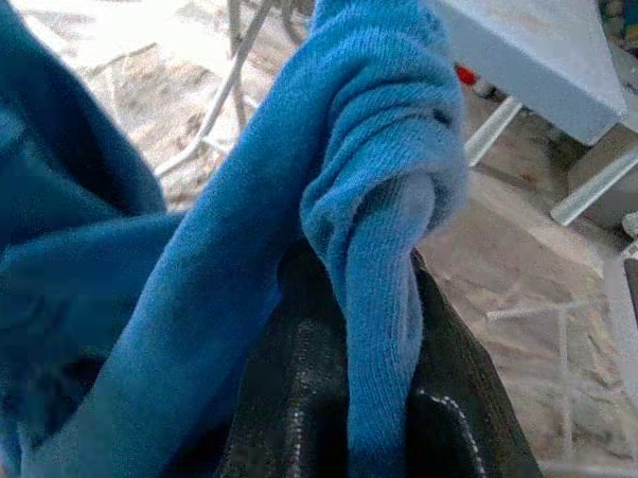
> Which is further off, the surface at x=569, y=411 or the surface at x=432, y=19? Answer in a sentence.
Given the surface at x=569, y=411 and the surface at x=432, y=19, the farther one from the lens is the surface at x=569, y=411.
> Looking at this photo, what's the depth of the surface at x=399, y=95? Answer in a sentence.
In camera coordinates, the surface at x=399, y=95 has a depth of 64 mm.
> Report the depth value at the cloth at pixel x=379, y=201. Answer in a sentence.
The distance between the camera and the cloth at pixel x=379, y=201 comes out to 59 mm.
